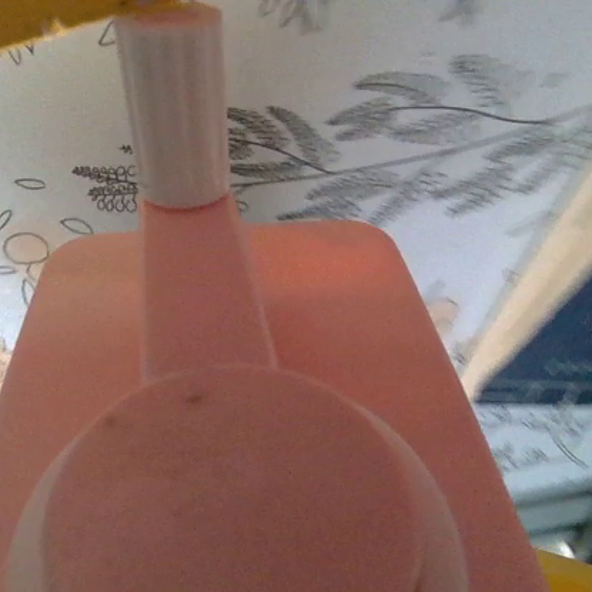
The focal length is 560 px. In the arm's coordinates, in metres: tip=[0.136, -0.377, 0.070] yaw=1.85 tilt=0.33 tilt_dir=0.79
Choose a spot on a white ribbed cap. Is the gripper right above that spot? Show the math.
White ribbed cap: at (174, 107)
Spot straight below the gripper: (201, 328)
Offset right in the picture ≈ -0.003 m
Offset up in the picture ≈ 0.063 m
Picture right, in the arm's axes = (cos(yaw), sin(yaw)) = (cos(1.85), sin(1.85)) = (-0.276, 0.961)
Picture up, in the arm's axes = (-sin(yaw), cos(yaw)) = (-0.961, -0.276)
Move = offset right · picture right + offset up · picture up = -0.003 · (-0.276, 0.961) + 0.063 · (-0.961, -0.276) = (-0.060, -0.020) m
New position = tip + move = (0.136, -0.377) + (-0.060, -0.020) = (0.076, -0.397) m
Distance to move = √((-0.060)² + (-0.020)²) = 0.063 m
Lined up (within 0.02 m)? 0.063 ≥ 0.02, so no
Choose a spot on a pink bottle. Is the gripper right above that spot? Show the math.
Pink bottle: at (230, 471)
Spot straight below the gripper: (201, 328)
Offset right in the picture ≈ -0.004 m
Offset up in the picture ≈ 0.051 m, after correcting for the viewing angle (in raw pixels, the point is below the landing spot)
Picture right, in the arm's axes = (cos(yaw), sin(yaw)) = (cos(1.85), sin(1.85)) = (-0.276, 0.961)
Picture up, in the arm's axes = (-sin(yaw), cos(yaw)) = (-0.961, -0.276)
Move = offset right · picture right + offset up · picture up = -0.004 · (-0.276, 0.961) + 0.051 · (-0.961, -0.276) = (-0.048, -0.018) m
New position = tip + move = (0.136, -0.377) + (-0.048, -0.018) = (0.088, -0.395) m
Distance to move = √((-0.048)² + (-0.018)²) = 0.051 m
Lined up (within 0.02 m)? 0.051 ≥ 0.02, so no
